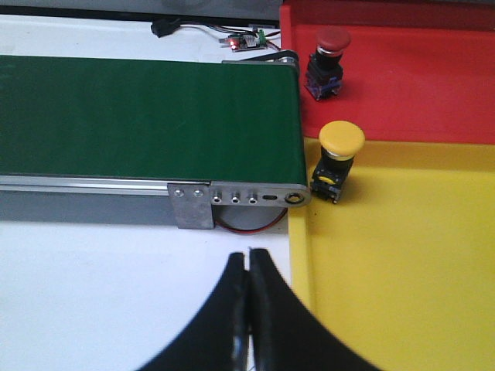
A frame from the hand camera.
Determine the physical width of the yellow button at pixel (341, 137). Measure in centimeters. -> 3.6
